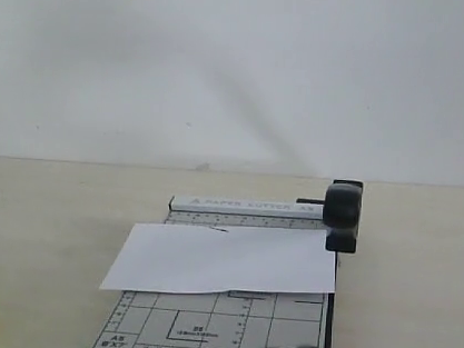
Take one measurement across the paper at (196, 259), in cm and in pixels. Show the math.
True size: about 20.2 cm
Opposite edges: (116, 259), (335, 259)
Size in pixels = 335 - 116 = 219 px
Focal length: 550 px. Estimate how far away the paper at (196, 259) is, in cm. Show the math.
Distance from the camera = focal length * true size / size in pixels = 550 * 20.2 / 219 = 50.7 cm
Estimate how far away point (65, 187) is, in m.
0.696
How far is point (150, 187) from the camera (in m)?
0.693
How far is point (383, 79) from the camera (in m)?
0.620
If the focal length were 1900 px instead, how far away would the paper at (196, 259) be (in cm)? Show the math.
Distance from the camera = focal length * true size / size in pixels = 1900 * 20.2 / 219 = 175.3 cm
